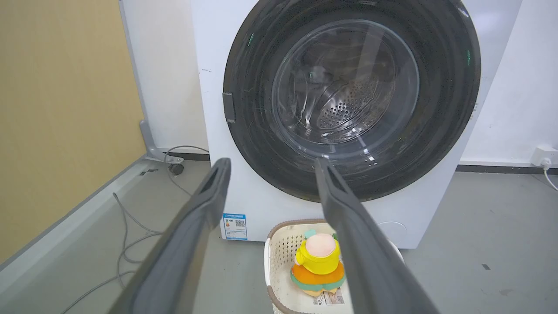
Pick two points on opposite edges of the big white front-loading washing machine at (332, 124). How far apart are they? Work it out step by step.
Physical span ≈ 60.2 cm
Endpoints: (205, 124), (474, 124)
Span in pixels = 474 - 205 = 269 px
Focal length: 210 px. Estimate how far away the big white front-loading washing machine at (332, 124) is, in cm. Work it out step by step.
Distance from the camera = focal length · physical span / span in pixels = 210 · 60.2 / 269 = 47.0 cm
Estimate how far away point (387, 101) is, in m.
0.48
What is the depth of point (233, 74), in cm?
41.9
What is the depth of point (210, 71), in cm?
44.4
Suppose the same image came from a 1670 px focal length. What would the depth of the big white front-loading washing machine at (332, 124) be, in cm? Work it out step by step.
Distance from the camera = focal length · physical span / span in pixels = 1670 · 60.2 / 269 = 373.7 cm
